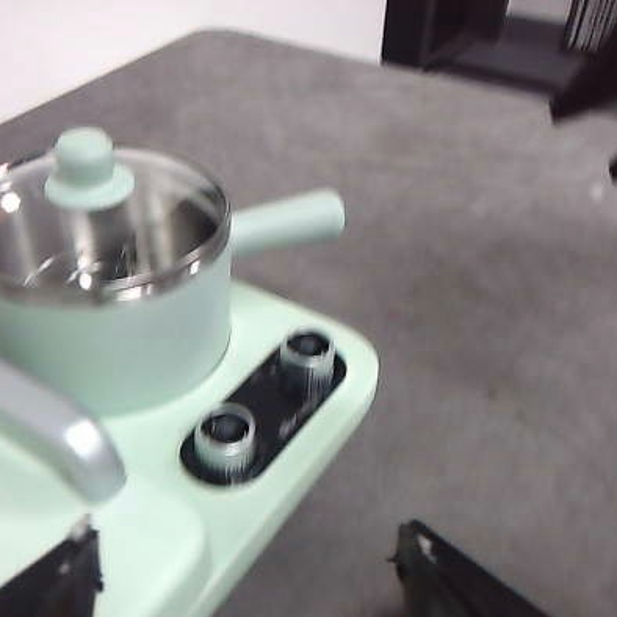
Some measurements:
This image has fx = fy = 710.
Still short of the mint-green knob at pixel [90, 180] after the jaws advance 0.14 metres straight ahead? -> Yes
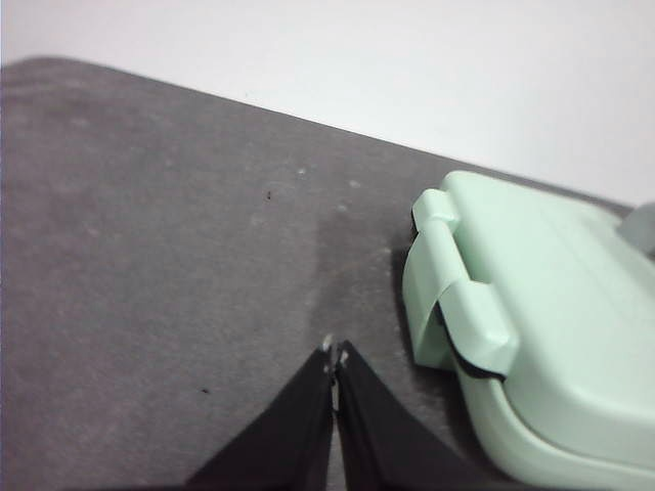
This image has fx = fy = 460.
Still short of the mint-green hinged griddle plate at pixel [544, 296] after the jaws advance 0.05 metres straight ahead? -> Yes
